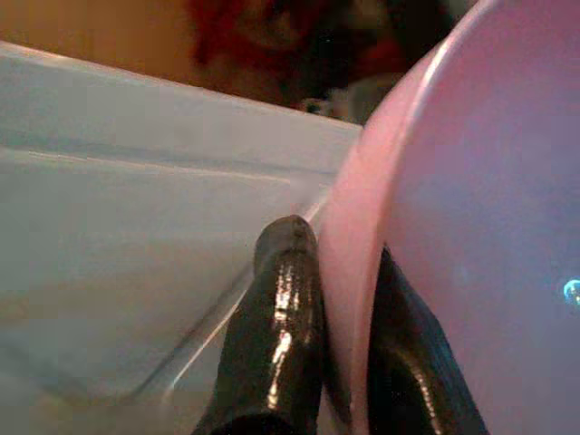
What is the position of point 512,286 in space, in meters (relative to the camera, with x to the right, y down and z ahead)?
(0.082, 0.028, 0.134)

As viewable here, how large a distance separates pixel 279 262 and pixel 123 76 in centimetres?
8.6

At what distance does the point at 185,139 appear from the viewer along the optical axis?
121 mm

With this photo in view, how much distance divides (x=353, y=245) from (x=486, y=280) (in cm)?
9.1

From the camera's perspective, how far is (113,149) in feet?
0.355

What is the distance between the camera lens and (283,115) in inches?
5.69

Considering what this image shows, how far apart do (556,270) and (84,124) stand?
16.9 centimetres

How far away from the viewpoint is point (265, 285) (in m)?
0.064

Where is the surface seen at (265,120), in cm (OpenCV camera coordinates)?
(-0.9, -3.5, 14.0)

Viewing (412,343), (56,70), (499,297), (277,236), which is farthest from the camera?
(499,297)

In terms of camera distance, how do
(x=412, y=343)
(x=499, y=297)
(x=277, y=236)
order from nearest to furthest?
(x=412, y=343)
(x=277, y=236)
(x=499, y=297)

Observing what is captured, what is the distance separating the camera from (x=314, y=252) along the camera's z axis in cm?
7.4

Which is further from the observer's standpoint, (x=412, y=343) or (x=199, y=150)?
(x=199, y=150)

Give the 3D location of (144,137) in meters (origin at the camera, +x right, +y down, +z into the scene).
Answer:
(-0.045, -0.023, 0.114)

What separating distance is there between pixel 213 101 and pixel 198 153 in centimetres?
2.1

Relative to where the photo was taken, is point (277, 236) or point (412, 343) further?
point (277, 236)

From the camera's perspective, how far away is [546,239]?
13.3 centimetres

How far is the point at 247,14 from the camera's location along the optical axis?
3.241 ft

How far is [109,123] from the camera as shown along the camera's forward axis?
0.356ft

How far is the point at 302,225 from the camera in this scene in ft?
0.311

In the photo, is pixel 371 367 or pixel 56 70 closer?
pixel 371 367

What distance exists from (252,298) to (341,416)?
0.081ft
